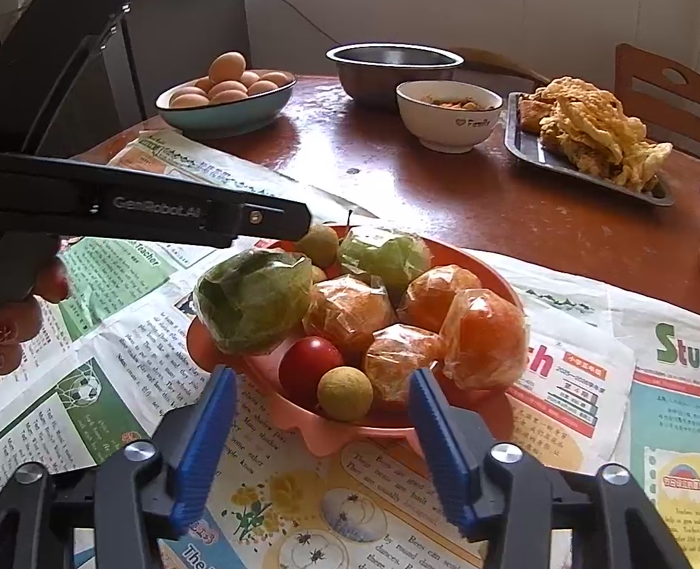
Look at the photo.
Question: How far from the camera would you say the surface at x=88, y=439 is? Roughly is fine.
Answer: Close to 6in.

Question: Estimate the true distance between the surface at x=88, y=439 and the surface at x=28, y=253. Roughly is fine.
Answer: Looks like 5in.

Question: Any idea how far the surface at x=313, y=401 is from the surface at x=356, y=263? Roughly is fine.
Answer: 3in or so.

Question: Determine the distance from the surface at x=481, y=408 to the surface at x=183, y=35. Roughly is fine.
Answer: That's roughly 42in.

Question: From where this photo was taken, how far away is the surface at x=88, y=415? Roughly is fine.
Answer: The camera is 7in from the surface at x=88, y=415.

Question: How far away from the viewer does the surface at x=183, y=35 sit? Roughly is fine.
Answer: About 31in from the camera.

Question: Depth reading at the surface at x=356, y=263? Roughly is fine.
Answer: Close to 8in.

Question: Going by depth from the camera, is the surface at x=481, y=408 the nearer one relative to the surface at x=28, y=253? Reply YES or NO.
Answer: NO

